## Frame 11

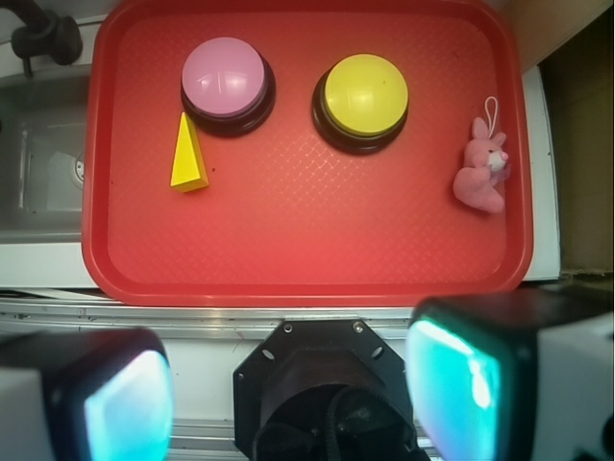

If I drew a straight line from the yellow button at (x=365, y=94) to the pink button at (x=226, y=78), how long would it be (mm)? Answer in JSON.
{"result_mm": 123}
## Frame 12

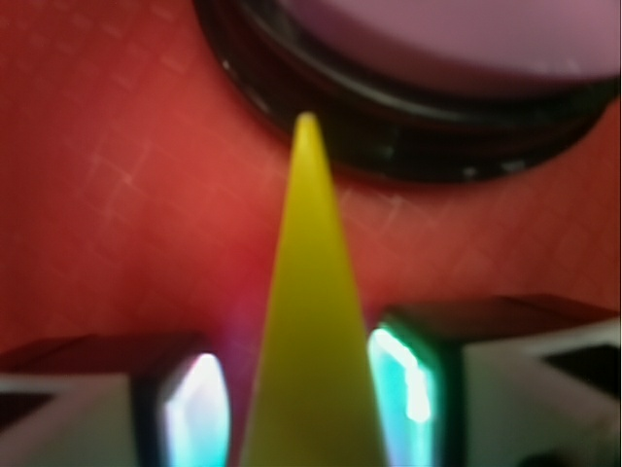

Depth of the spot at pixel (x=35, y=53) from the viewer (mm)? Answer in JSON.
{"result_mm": 77}
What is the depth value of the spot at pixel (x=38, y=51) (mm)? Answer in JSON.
{"result_mm": 77}
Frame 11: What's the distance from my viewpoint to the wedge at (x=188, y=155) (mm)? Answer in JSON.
{"result_mm": 280}
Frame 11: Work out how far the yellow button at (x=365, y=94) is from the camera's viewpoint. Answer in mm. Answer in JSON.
{"result_mm": 273}
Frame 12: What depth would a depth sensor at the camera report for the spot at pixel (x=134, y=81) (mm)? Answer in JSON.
{"result_mm": 77}
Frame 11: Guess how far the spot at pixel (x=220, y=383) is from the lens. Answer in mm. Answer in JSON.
{"result_mm": 299}
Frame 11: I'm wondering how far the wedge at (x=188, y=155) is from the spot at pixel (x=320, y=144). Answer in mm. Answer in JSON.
{"result_mm": 123}
